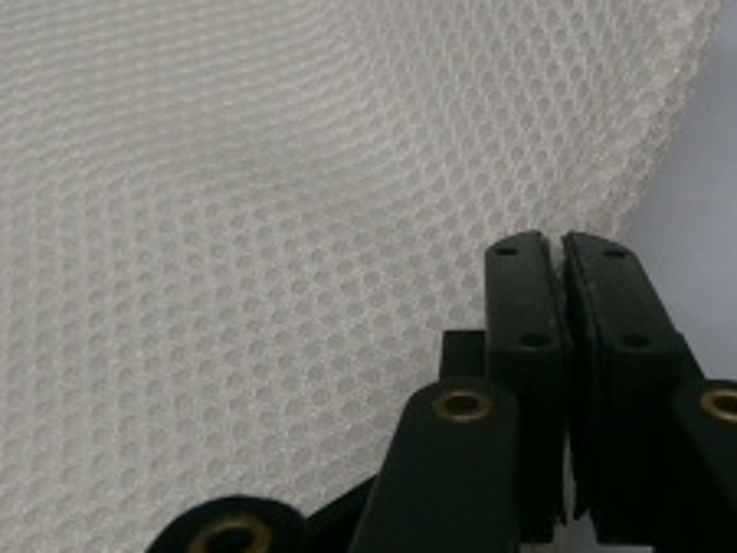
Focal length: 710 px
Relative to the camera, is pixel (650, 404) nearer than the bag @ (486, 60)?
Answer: Yes
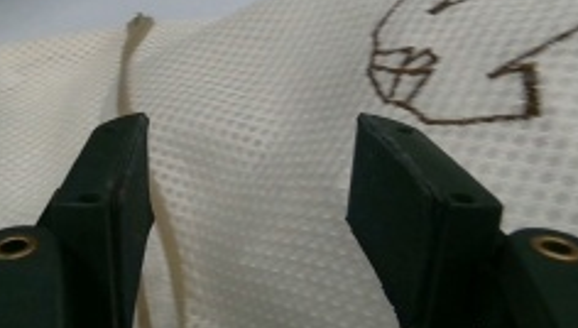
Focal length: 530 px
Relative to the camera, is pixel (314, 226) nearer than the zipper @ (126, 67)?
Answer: Yes
